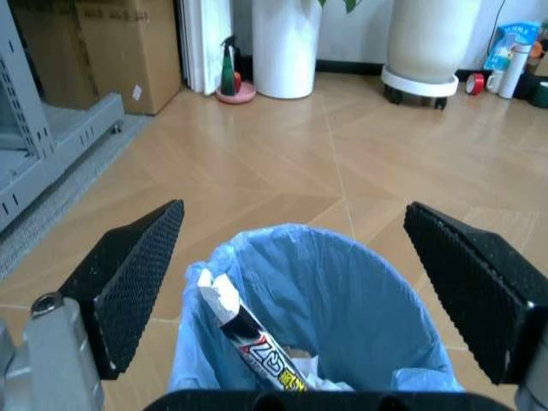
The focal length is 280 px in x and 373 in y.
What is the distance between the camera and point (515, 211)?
88.0cm

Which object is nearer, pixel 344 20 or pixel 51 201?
pixel 51 201

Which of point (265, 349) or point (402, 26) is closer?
point (265, 349)

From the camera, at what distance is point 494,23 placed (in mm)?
1751

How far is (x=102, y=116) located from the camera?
41.13 inches

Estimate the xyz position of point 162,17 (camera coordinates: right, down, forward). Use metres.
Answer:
(-0.511, -0.664, 1.286)

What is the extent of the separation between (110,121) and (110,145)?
7.8 cm

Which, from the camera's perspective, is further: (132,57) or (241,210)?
(132,57)

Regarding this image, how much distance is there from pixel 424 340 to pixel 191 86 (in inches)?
59.54

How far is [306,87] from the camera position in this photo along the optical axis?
1537 mm

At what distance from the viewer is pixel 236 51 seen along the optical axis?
1803 mm

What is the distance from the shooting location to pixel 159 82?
4.310 ft

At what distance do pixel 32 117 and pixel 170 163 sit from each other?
0.387 m

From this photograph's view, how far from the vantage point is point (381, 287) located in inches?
12.90

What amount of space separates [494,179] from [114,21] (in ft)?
5.044

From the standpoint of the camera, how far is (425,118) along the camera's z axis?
140.7 cm

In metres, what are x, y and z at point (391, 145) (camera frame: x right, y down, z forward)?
(0.510, -0.199, 1.179)
